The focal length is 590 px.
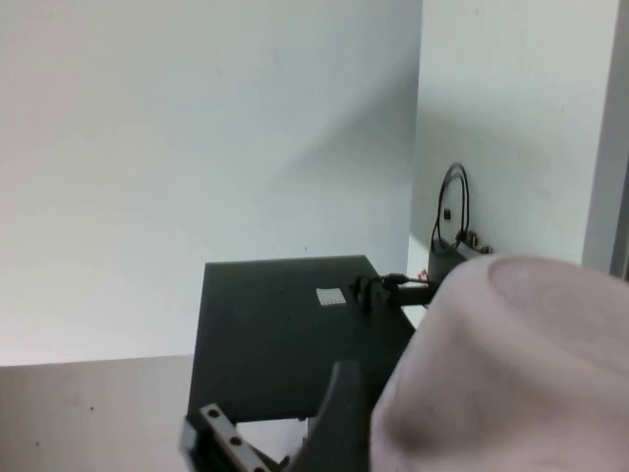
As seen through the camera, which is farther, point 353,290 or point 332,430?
point 353,290

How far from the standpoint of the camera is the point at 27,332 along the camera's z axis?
3.798 feet

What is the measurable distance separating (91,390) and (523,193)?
186.2cm

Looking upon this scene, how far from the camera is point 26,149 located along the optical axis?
101.8 centimetres

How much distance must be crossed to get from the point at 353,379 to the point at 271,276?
80.6 cm

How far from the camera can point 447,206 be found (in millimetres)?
965

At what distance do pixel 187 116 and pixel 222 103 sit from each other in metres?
0.065

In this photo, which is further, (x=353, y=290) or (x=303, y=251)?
(x=303, y=251)

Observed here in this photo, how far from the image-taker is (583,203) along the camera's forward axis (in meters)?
0.637

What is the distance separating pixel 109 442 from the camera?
2.261 m

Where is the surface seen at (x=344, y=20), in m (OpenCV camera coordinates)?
(0.064, -0.385, 1.028)

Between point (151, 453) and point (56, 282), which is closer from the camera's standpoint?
point (56, 282)

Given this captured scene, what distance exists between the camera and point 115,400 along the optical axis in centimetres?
219.6

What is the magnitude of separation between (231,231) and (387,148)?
33.7cm

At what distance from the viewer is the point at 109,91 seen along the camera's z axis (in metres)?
1.001

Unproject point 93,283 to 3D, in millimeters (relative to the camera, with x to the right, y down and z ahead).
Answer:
(-406, 77, 1138)

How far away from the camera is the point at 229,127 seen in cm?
105.6

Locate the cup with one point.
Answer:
(511, 374)
